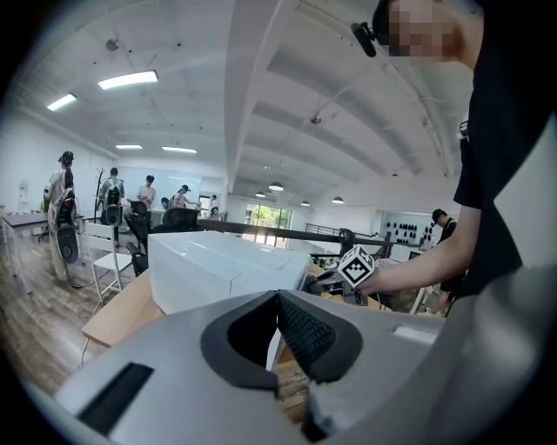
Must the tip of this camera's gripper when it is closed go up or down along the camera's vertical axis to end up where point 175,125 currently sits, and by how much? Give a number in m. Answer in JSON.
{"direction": "up", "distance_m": 3.292}

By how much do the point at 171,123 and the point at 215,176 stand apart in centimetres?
257.8

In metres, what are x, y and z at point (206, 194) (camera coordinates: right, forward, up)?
(-2.947, 4.972, 1.245)

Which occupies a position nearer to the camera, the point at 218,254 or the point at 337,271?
the point at 218,254

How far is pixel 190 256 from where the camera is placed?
250 mm

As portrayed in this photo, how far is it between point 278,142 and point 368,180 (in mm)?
4343

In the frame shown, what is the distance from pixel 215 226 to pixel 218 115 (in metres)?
3.719

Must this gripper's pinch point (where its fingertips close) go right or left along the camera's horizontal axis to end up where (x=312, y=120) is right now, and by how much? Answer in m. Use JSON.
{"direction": "right", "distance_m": 0.585}

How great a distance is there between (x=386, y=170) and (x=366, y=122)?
3.324 meters

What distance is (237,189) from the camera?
6.241m

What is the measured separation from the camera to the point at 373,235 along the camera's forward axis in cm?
538.7

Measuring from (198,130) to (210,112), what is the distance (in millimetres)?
1118

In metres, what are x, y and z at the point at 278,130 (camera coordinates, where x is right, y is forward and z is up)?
(-0.009, 3.413, 2.770)

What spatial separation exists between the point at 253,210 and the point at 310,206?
286.2 cm

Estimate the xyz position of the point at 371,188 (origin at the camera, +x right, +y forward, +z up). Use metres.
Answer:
(4.180, 5.126, 1.639)

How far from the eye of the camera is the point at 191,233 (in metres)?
0.487

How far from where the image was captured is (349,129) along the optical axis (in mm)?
2841

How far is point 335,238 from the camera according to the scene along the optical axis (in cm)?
143.2

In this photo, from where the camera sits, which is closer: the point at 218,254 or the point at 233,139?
the point at 218,254

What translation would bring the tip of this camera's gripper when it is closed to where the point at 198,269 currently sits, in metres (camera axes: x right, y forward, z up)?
(-0.161, 0.114, -0.034)

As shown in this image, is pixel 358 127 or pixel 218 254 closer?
pixel 218 254

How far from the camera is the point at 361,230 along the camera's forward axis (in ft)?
18.403

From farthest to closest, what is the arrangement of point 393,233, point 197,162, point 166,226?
1. point 393,233
2. point 197,162
3. point 166,226

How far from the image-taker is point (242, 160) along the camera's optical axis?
5.415 meters

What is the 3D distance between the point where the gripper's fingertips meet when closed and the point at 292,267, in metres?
0.198

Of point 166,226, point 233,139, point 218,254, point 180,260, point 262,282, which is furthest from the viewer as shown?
point 233,139

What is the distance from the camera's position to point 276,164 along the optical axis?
5468 mm
